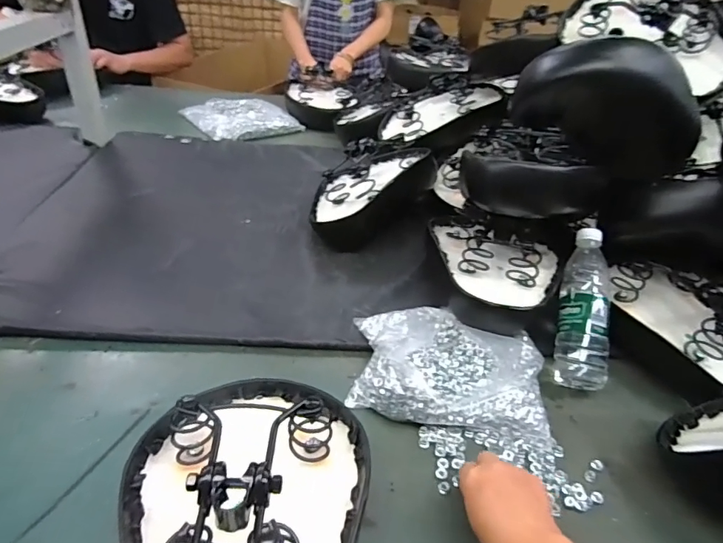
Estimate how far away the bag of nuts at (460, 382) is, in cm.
62.6
